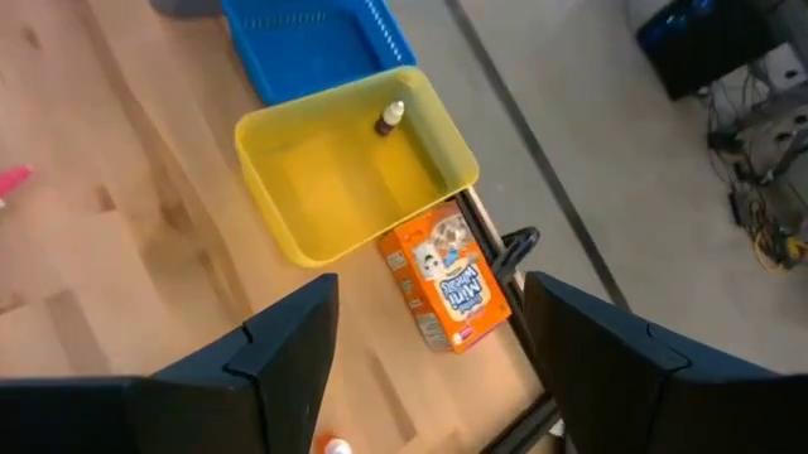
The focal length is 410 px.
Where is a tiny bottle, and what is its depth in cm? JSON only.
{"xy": [388, 120], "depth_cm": 39.8}
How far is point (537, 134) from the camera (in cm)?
172.1
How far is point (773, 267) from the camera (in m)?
2.111
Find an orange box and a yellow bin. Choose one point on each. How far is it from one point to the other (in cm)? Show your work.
Orange box: at (431, 247), depth ≈ 36.1 cm
Yellow bin: at (341, 180), depth ≈ 39.1 cm
Difference in the image plane ≈ 10.3 cm
Depth difference = 39.1 - 36.1 = 3.0 cm
Distance = sqrt(difference in the image plane^2 + depth difference^2) = sqrt(10.3^2 + 3.0^2) = 10.7 cm
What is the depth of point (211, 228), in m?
0.332
